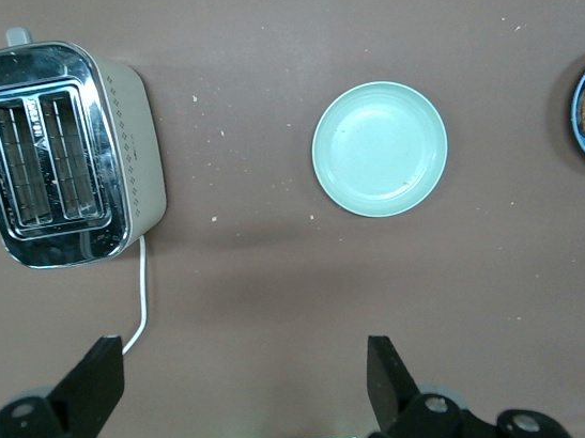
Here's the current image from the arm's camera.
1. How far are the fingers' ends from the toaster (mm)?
Around 401mm.
